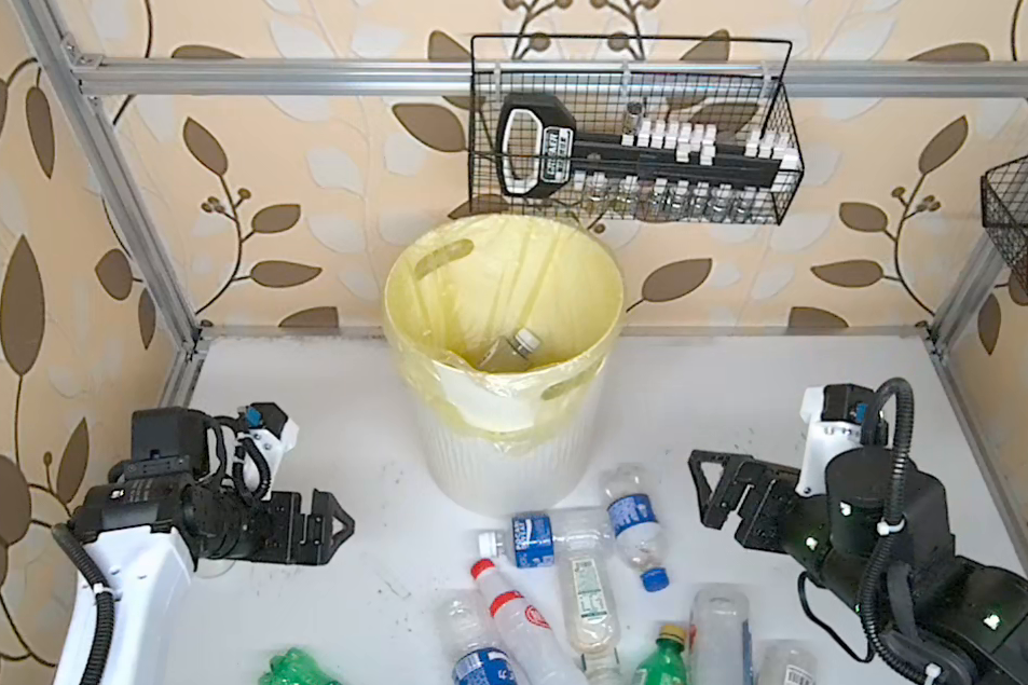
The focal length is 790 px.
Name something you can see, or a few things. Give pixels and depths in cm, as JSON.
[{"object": "clear bottle red cap", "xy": [539, 660], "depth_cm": 85.7}, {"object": "clear bottle blue cap", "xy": [722, 631], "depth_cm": 89.4}, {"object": "white bin yellow bag", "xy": [503, 330], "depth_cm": 106.5}, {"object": "small bottle blue cap", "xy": [633, 506], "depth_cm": 96.5}]
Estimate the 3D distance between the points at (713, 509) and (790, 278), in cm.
65.9
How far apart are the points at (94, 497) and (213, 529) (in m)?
0.09
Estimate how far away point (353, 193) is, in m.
1.07
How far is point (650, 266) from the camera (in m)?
1.18
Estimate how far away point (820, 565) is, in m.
0.58
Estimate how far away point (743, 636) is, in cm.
88.8
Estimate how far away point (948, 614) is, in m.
0.51
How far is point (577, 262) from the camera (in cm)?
93.6
